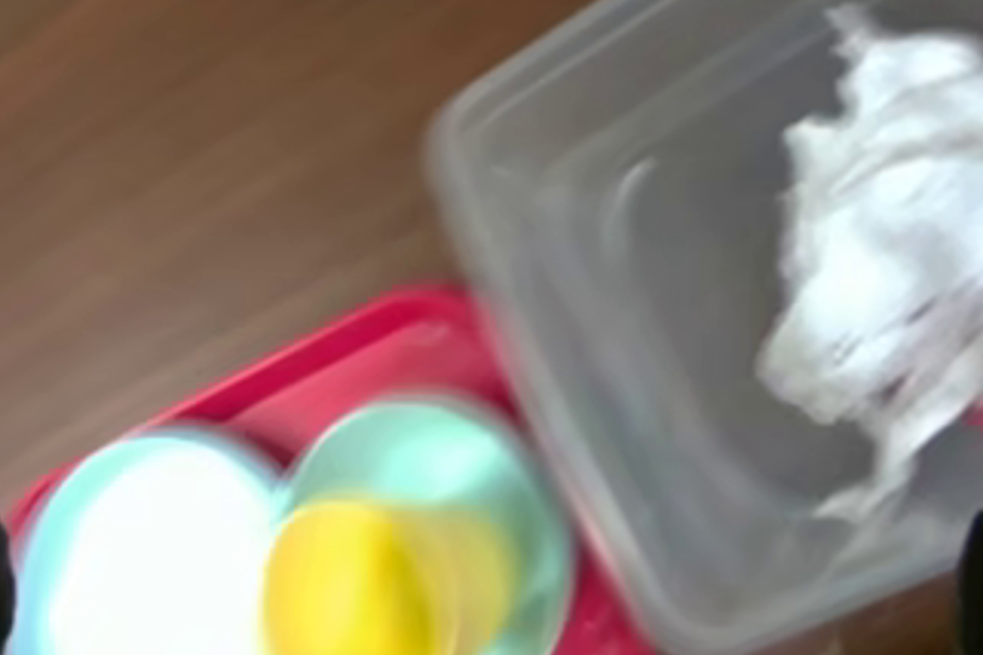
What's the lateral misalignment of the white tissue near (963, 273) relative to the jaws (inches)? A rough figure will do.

Right by 6 in.

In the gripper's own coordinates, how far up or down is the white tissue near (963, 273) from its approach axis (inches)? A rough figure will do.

Down by 3 in.

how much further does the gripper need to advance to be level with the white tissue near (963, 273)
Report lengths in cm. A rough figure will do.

20 cm.

